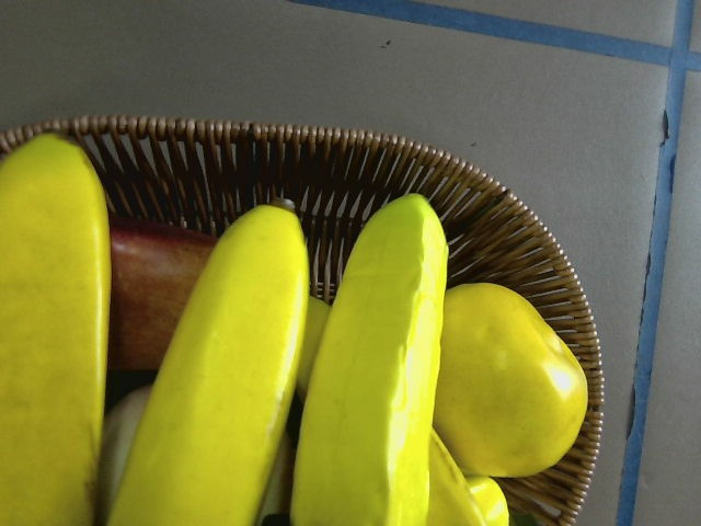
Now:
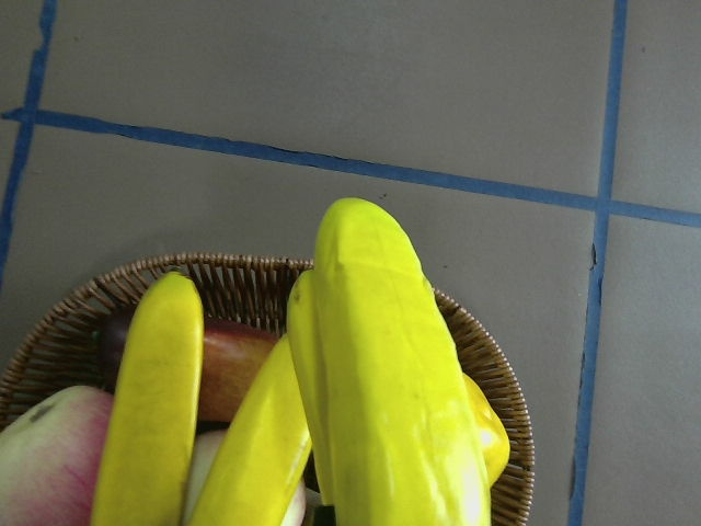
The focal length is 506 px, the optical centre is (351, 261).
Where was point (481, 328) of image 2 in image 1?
[537, 221]
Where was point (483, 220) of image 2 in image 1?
[523, 78]
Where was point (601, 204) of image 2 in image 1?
[677, 57]
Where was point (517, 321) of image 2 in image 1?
[567, 217]
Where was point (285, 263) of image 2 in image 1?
[248, 131]
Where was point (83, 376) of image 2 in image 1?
out of view
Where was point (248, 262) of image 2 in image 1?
[189, 130]
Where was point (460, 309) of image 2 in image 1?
[509, 195]
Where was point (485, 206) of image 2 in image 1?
[526, 57]
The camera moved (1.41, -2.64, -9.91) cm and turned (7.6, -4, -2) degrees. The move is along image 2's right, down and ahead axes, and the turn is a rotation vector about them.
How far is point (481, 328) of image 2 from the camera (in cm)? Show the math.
Same point in image 1: (537, 221)
Lens distortion: small
With the camera's turn undone = (537, 221) rotated by (-7.6, 4, 2) degrees = (578, 295)
Parallax in x = 578 - 481 = 97 px
Pixels from centre = 578 - 351 = 227 px
Depth = (focal length * move right - pixels from centre * move ahead) / parallax = (506 * 1.41 - 227 * (-9.91)) / 97 = (713.46 - (-2249.57)) / 97 = 2963.03 / 97 = 30.5 cm
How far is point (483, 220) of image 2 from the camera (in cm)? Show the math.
Same point in image 1: (523, 78)
Lens distortion: small
With the camera's turn undone = (523, 78) rotated by (-7.6, 4, 2) degrees = (561, 154)
Parallax in x = 561 - 483 = 78 px
Pixels from centre = 561 - 351 = 210 px
Depth = (focal length * move right - pixels from centre * move ahead) / parallax = (506 * 1.41 - 210 * (-9.91)) / 78 = (713.46 - (-2081.1)) / 78 = 2794.56 / 78 = 35.8 cm
